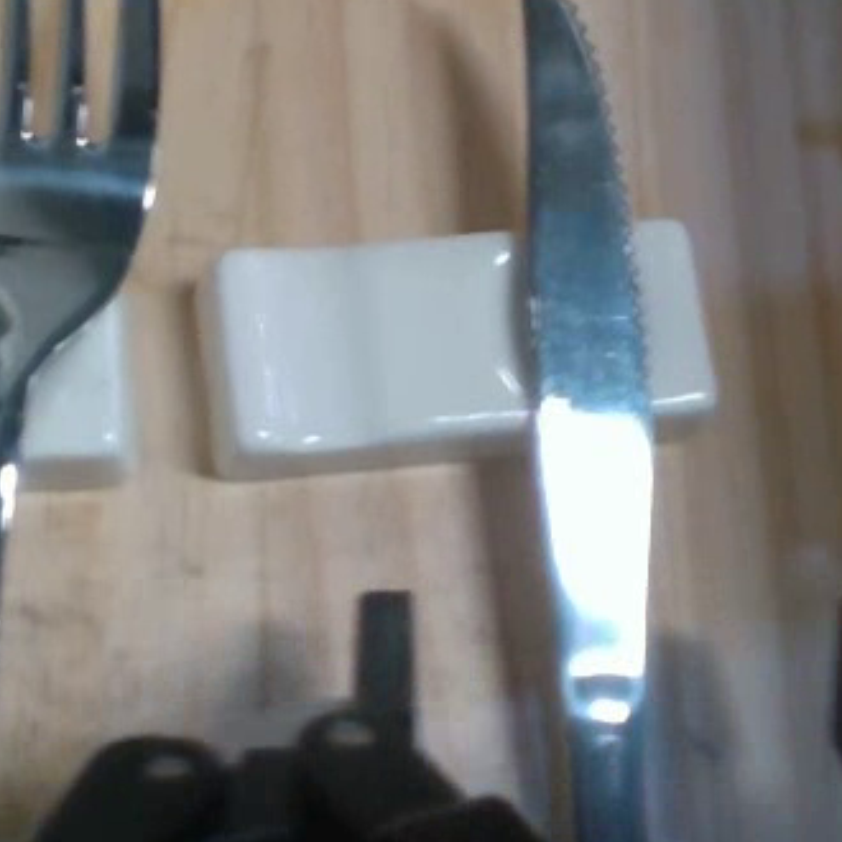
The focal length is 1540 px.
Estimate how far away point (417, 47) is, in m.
0.25
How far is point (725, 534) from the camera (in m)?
0.24
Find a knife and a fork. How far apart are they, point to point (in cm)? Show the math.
Knife: pixel (585, 353), depth ~ 22.5 cm
Fork: pixel (16, 238), depth ~ 20.5 cm
Offset across the image ~ 8.0 cm
Depth offset = 22.5 - 20.5 = 2.0 cm
Distance = sqrt(offset across the image**2 + depth offset**2) = sqrt(8.0**2 + 2.0**2) = 8.2 cm
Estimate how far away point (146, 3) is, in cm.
20.9
